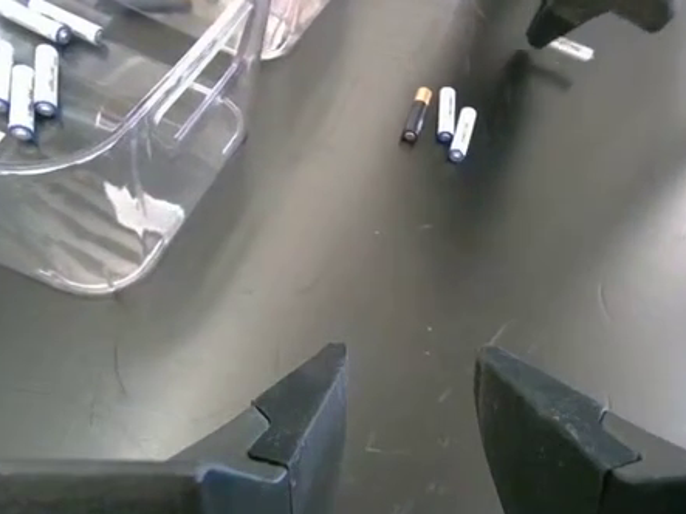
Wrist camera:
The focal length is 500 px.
[request] To check whether a tray fits between them, you run a ruler from the copper-and-dark battery located at (420,102) toward the white AAA battery located at (45,53). Which way in the picture does it point, left or right?
[reply] left
[request] Counting pixel columns from the left edge, does the white AAA battery located at (45,53) sit in a lower-numbered column than the copper-and-dark battery located at (420,102)?
[reply] yes
